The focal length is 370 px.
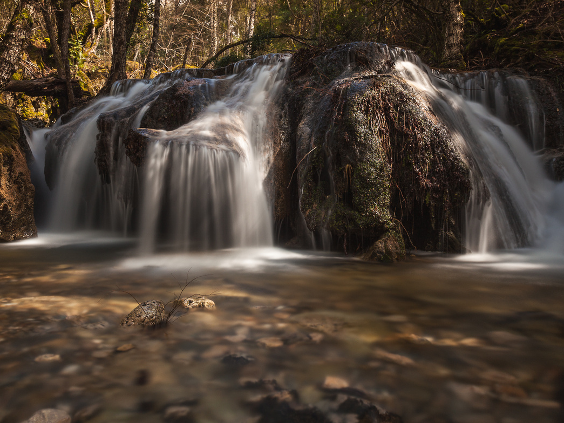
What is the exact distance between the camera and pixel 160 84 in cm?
897

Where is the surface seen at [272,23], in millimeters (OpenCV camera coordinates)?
(-624, -11602, 22614)

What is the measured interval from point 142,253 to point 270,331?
3.32 metres

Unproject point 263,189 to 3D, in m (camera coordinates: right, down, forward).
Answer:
(-0.30, -0.36, 5.82)

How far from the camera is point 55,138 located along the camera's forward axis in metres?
7.82

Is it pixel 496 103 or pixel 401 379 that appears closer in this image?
pixel 401 379

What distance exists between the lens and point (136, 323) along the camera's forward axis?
2411 mm

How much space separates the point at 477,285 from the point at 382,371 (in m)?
2.10

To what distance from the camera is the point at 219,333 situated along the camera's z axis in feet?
7.68

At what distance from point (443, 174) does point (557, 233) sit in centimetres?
193

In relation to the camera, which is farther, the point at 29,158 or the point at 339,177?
the point at 29,158

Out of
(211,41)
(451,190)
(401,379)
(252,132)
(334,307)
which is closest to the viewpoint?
(401,379)

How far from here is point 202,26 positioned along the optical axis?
28.9 m

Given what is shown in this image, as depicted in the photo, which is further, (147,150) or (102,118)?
(102,118)

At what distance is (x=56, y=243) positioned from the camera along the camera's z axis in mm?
5691

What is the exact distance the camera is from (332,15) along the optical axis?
13.6 metres

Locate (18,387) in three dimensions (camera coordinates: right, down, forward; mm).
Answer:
(-1183, 788, 1617)

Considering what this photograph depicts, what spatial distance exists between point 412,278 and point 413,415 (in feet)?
7.58

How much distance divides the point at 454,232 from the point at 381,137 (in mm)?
1595

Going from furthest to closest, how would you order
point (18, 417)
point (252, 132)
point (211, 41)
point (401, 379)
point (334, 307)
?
1. point (211, 41)
2. point (252, 132)
3. point (334, 307)
4. point (401, 379)
5. point (18, 417)

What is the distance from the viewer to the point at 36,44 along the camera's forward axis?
526 inches

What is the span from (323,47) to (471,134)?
3.06m

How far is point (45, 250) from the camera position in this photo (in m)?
5.13
